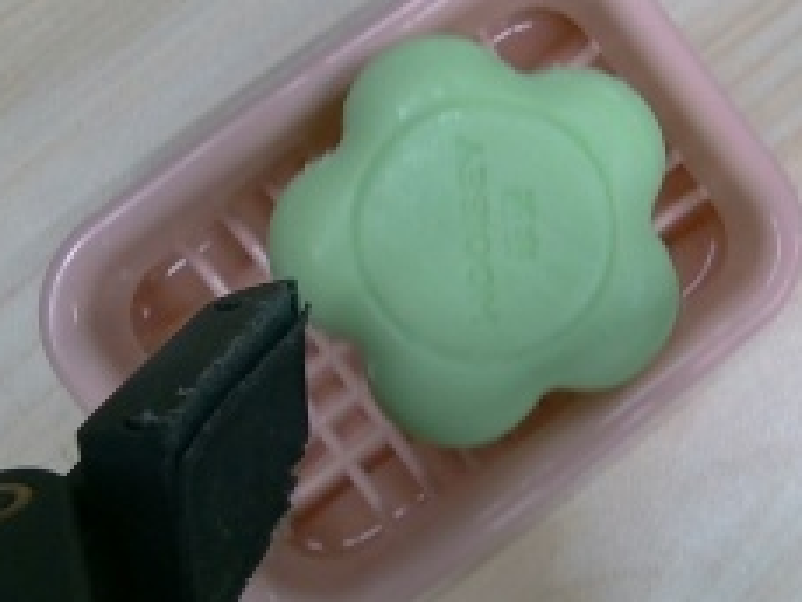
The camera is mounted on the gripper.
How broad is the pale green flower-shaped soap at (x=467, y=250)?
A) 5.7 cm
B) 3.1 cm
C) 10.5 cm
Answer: A
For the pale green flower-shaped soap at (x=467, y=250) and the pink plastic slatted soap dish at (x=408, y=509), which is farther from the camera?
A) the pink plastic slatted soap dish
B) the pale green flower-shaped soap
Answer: A
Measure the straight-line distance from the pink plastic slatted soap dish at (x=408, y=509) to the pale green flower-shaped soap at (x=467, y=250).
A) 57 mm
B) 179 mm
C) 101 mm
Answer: A
